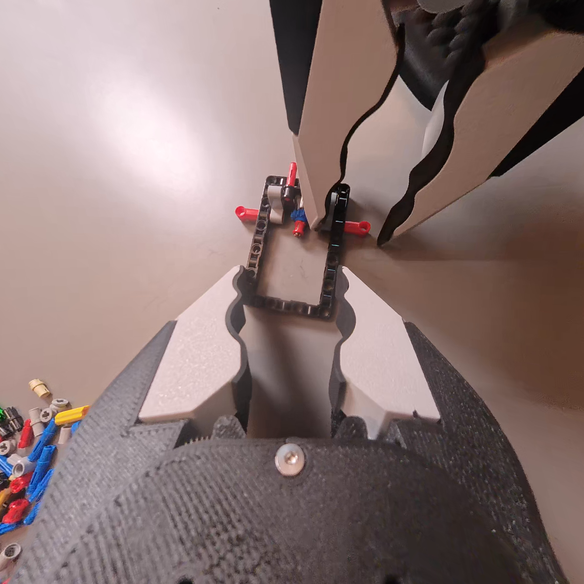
Input: Which is closer: point (446, 191), point (3, 519)? Tell me briefly.
Output: Should be point (446, 191).
Input: Depth to point (547, 452), please. Tell me briefly.
Output: The camera is 12.7 centimetres from point (547, 452).
Input: Is point (36, 392) farther from the camera than point (90, 83), or is it the other way around? Tell me briefly.
Output: Probably point (90, 83).
Input: I want to know how far point (8, 290) is from the camera. Tell me briefly.
Output: Roughly 17.0 centimetres.
Input: Give me the range from the camera to point (73, 395). Tell me briefly.
Output: The depth is 15.1 centimetres.
